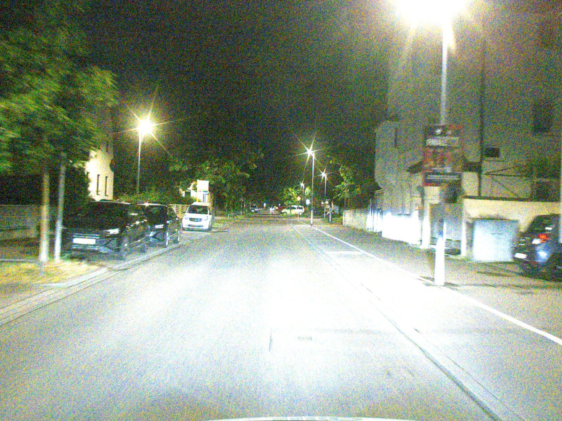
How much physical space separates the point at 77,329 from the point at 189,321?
1.41m

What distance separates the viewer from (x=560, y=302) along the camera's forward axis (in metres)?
9.01

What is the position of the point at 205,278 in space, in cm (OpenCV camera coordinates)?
(-159, 137, 1199)

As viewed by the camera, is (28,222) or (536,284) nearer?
(536,284)

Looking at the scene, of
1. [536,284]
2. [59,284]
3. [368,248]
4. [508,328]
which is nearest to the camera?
[508,328]

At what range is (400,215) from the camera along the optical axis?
26.9 m

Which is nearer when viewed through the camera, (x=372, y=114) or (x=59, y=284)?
(x=59, y=284)

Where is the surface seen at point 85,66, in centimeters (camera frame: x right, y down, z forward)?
(-452, -317, 1314)

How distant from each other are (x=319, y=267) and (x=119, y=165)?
1262 inches

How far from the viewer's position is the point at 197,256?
55.9ft

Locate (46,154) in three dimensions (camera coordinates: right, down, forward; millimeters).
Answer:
(-4625, -1061, 11248)

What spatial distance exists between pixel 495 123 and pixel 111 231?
15.0 meters

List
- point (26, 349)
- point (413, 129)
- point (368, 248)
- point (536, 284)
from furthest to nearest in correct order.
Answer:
point (413, 129)
point (368, 248)
point (536, 284)
point (26, 349)

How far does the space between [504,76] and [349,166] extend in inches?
885

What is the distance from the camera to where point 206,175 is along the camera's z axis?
142 ft

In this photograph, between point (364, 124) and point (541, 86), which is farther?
point (364, 124)

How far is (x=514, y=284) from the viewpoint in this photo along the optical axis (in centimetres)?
1088

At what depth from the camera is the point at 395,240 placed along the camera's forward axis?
25.8m

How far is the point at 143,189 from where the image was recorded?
48190 mm

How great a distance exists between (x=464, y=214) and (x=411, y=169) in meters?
6.08

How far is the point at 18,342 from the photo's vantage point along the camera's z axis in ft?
20.6

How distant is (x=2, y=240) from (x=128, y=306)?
39.7 ft

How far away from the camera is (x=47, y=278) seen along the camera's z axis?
10.6 meters
